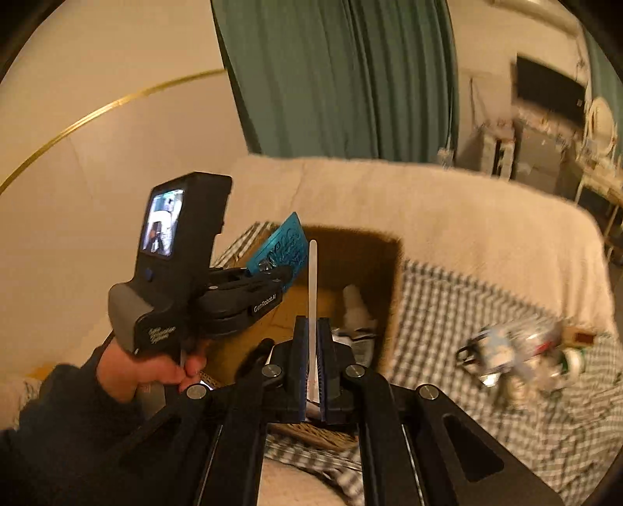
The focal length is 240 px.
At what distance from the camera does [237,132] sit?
35.35 inches

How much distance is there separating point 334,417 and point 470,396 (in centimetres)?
33.9

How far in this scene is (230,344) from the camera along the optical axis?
14.87 inches

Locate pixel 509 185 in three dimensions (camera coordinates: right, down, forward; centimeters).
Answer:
(54.9, -20.9, 47.2)

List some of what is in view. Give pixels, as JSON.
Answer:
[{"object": "thin white card", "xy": [312, 288]}]

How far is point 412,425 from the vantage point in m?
0.06

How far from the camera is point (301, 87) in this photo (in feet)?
3.85

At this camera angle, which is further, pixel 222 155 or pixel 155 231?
pixel 222 155

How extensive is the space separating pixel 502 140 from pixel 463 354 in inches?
67.09

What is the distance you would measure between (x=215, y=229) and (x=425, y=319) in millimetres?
363

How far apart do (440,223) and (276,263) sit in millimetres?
384

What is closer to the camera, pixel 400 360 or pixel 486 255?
pixel 400 360

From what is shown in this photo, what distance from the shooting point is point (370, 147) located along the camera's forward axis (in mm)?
2153

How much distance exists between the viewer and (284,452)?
0.25 metres

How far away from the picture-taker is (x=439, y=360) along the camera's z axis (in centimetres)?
31.6

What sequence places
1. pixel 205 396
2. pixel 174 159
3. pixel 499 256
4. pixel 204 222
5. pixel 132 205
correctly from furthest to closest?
pixel 174 159
pixel 132 205
pixel 499 256
pixel 204 222
pixel 205 396

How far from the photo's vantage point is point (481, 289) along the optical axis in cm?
36.9

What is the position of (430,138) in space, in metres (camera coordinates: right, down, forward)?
(1.100, -1.126, 1.808)
